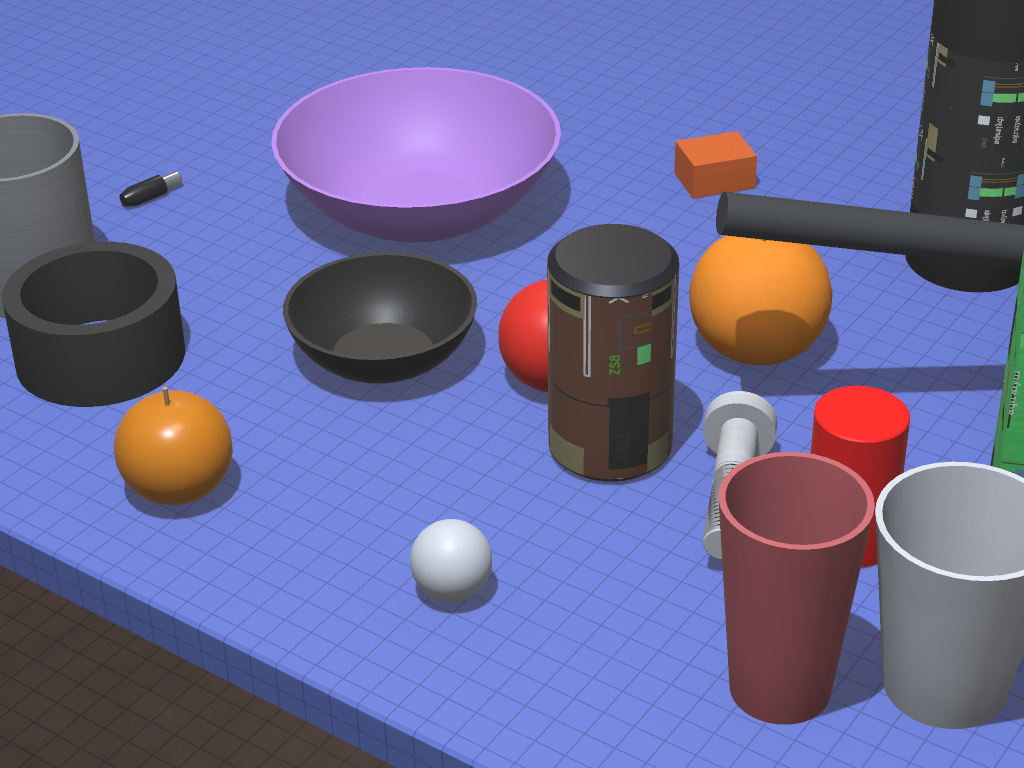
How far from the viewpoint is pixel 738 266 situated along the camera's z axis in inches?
43.37

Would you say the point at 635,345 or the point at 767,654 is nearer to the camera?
the point at 767,654

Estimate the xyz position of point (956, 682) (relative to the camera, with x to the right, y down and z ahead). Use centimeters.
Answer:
(19.5, 13.1, 88.9)

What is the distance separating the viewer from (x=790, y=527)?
912mm

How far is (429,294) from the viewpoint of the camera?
3.847ft

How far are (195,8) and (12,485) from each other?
57.7 cm

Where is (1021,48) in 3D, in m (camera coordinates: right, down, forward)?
(0.278, -0.183, 1.107)

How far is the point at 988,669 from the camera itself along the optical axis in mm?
884

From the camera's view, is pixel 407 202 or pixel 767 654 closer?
pixel 767 654

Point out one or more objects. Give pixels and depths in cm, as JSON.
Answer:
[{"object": "bowl", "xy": [380, 315], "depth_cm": 117.7}, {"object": "can", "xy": [611, 351], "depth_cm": 100.6}]

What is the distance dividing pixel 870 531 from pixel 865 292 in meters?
0.251

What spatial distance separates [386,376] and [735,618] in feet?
0.959

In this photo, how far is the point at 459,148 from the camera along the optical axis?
132.4 cm

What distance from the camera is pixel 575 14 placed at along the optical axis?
1.514m

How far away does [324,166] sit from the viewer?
1.296 metres

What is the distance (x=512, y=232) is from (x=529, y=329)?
18.6 centimetres

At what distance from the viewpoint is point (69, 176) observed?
116.4 cm

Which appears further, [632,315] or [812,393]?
[812,393]
